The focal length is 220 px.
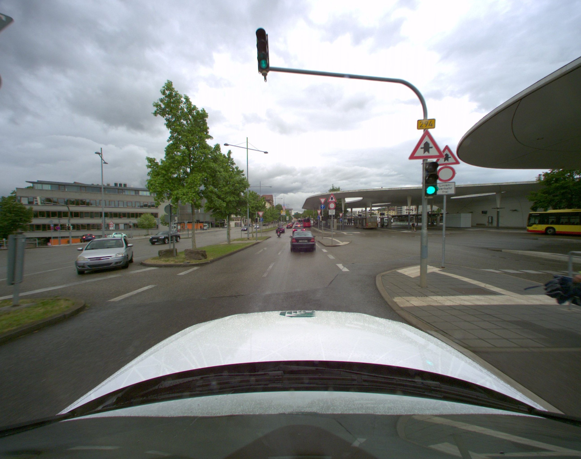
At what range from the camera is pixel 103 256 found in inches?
348

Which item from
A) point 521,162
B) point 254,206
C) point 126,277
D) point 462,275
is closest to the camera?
point 462,275

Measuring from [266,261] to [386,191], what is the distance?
3608 cm

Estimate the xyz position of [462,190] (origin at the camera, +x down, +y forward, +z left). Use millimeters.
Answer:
(-6433, 37296, -28858)

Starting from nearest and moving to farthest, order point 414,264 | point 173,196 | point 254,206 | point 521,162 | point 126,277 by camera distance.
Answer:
point 126,277
point 414,264
point 173,196
point 521,162
point 254,206

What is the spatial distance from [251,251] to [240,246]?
3.42 meters

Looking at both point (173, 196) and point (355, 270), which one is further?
point (173, 196)

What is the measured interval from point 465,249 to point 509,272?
7.64 m

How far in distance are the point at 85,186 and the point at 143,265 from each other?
230ft

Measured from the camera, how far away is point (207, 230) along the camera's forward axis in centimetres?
7241

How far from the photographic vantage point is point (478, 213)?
5518 centimetres

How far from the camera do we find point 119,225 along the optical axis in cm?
6241

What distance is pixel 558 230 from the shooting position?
2567 centimetres

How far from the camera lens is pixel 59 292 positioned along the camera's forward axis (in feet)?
19.5

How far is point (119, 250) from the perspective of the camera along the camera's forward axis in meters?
9.43

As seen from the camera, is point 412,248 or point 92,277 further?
point 412,248

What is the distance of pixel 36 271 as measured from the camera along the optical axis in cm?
1025

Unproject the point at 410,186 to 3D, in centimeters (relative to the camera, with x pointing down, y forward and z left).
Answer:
(-734, 3834, -2044)

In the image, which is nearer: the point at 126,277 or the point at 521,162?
the point at 126,277

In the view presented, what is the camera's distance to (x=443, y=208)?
68.0m

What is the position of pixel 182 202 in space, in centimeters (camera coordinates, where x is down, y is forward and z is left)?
(-135, 1173, 606)

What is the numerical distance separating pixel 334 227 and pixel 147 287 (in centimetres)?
4695

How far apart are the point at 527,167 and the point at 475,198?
37971mm
